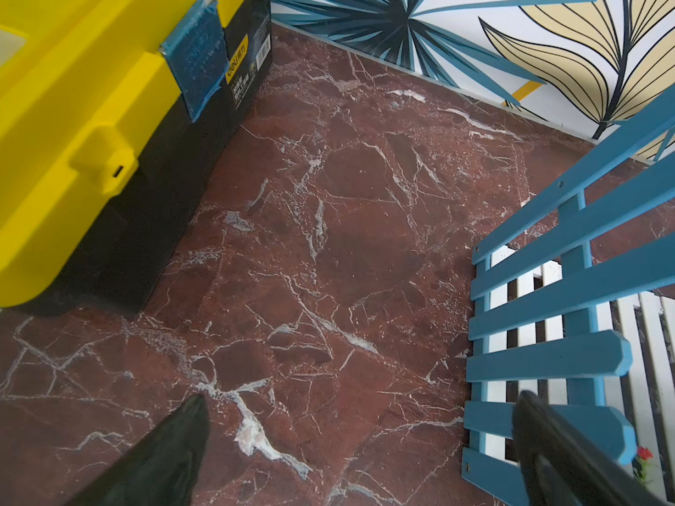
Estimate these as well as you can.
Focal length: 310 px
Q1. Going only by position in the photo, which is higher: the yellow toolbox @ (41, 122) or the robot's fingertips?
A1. the yellow toolbox @ (41, 122)

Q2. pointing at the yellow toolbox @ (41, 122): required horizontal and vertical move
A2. 14.5 cm to the left, then 6.6 cm up

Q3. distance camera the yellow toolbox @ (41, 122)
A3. 13.9 cm

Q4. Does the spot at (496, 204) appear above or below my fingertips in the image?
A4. above

